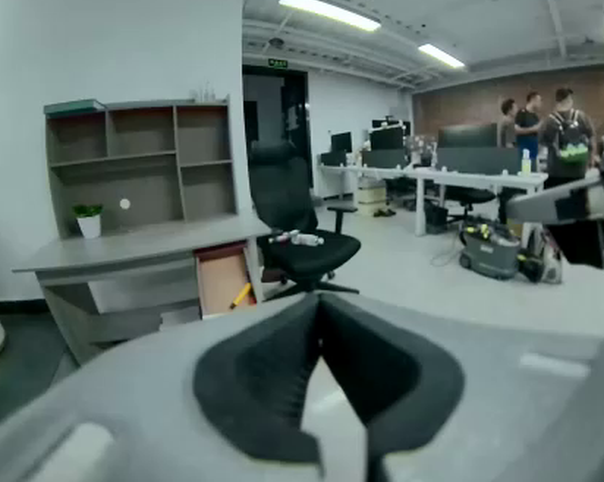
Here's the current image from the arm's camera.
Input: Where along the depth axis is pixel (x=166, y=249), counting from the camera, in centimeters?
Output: 71.5 centimeters
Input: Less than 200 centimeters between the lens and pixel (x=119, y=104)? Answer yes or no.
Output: yes
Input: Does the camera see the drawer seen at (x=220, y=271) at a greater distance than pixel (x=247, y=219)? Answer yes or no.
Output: no
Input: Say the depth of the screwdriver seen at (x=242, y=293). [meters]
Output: 0.818 meters
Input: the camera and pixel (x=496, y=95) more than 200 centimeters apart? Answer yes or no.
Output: yes
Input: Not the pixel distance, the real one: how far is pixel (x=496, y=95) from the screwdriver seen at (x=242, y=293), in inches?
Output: 202.2 inches
